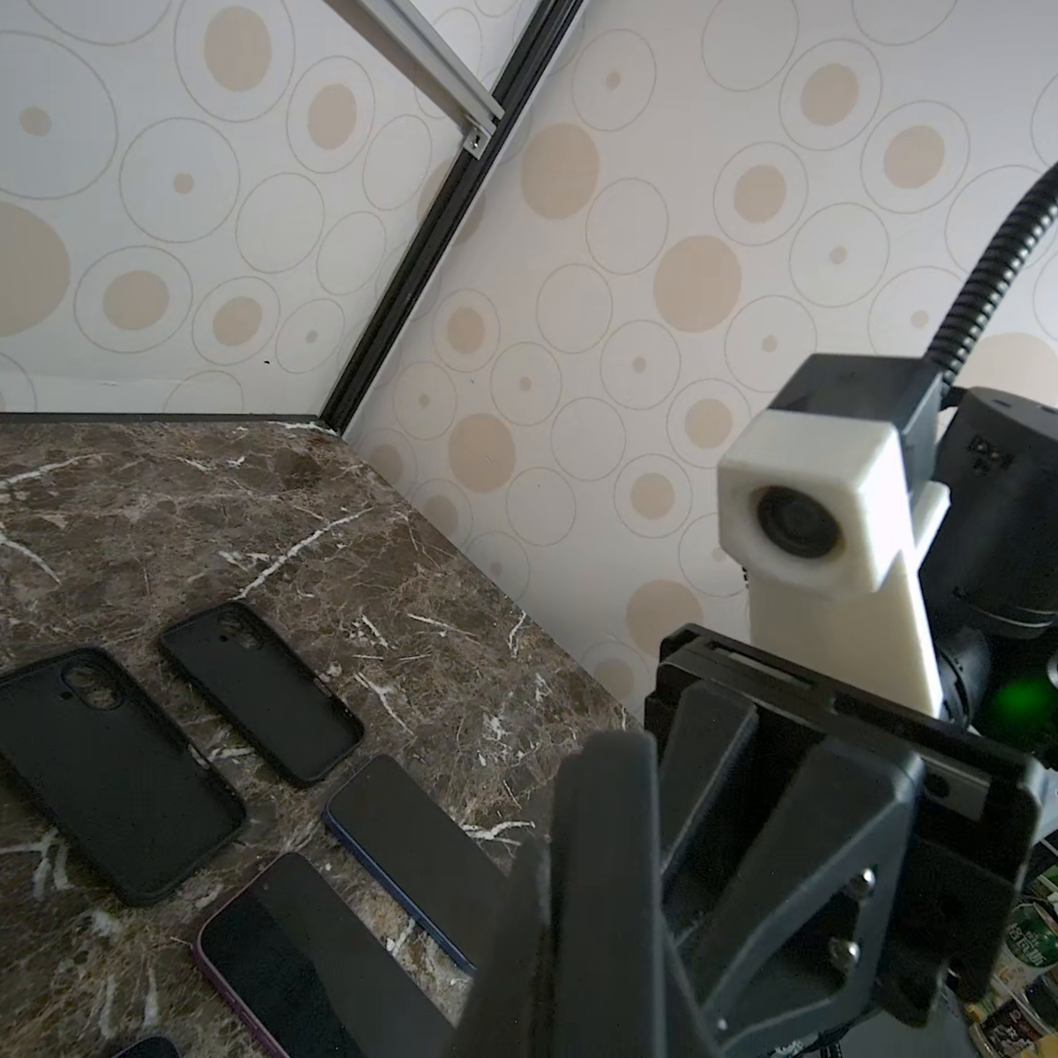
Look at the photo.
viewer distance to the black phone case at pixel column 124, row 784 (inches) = 13
